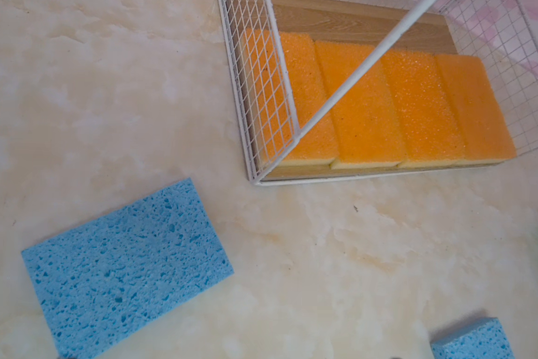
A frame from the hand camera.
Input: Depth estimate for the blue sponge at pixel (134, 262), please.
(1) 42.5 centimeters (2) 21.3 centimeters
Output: 2
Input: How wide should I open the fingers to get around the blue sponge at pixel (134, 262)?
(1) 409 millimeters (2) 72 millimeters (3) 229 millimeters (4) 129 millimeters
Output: 2
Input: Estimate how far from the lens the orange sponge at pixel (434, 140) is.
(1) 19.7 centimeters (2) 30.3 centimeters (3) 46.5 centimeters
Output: 2
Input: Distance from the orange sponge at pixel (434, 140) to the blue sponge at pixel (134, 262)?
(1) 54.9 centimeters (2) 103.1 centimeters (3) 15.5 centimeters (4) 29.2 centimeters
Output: 4
